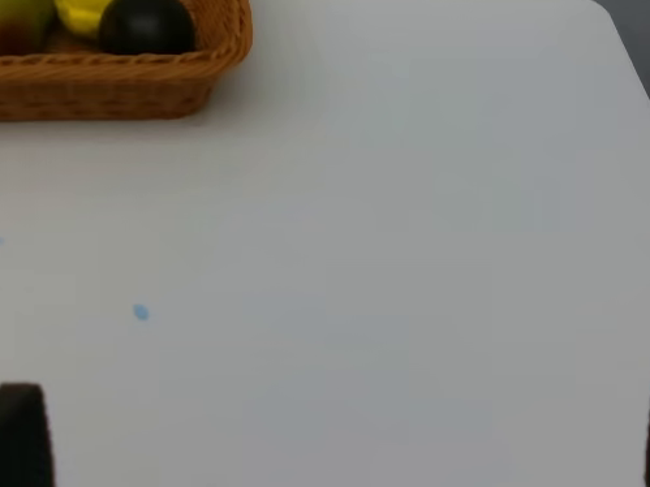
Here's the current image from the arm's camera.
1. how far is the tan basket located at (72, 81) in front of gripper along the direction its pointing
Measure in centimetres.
Approx. 37.5 centimetres.
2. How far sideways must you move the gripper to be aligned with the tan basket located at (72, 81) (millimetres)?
From here, 156 millimetres left.
